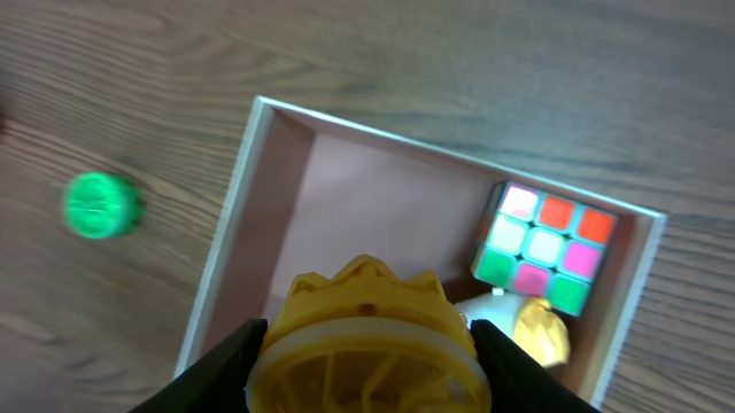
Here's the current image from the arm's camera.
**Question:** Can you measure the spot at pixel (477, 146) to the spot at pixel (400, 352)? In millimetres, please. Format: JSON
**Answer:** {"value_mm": 210}

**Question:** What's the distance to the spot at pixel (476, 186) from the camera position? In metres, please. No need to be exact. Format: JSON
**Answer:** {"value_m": 0.25}

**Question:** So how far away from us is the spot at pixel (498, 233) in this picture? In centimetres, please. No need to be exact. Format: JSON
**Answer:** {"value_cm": 20}

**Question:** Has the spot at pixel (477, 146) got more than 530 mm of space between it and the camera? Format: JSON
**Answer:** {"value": false}

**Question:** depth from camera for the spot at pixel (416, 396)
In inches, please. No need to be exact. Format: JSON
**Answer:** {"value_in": 3}

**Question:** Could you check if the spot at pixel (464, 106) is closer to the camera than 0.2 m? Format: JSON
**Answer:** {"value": false}

